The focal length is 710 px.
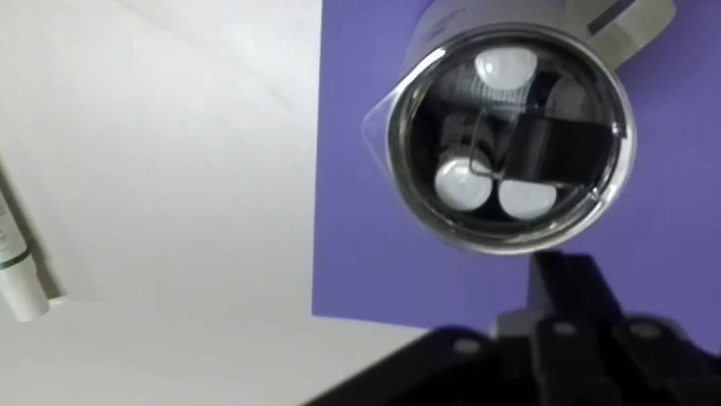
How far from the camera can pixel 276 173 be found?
370mm

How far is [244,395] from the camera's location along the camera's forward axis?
0.445 m

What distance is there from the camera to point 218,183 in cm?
37.8

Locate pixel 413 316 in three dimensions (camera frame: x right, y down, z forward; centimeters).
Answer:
(3.1, 6.4, 39.8)

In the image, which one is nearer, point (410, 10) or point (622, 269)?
point (410, 10)

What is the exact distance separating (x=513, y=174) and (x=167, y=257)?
0.743 ft

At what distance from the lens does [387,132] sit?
243 mm

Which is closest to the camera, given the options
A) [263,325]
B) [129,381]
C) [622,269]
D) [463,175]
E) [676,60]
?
[463,175]

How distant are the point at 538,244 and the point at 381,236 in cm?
13.1

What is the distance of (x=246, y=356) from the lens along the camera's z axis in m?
0.430

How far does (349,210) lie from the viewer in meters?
0.372

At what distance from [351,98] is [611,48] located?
0.141 m

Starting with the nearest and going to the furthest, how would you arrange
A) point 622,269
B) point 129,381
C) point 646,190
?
point 646,190 < point 622,269 < point 129,381

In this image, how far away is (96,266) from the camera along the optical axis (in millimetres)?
413

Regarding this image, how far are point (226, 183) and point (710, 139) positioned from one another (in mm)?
244

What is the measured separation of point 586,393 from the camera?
3.82 inches

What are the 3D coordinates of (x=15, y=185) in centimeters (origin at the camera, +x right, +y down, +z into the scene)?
(-17.9, -0.9, 39.5)

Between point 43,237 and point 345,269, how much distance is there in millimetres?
166

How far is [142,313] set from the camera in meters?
0.425

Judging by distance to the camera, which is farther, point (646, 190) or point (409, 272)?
point (409, 272)

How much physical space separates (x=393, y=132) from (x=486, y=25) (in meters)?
0.047

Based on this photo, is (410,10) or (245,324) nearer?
(410,10)

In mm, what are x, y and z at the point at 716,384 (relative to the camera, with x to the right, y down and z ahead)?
(52, 26, 98)
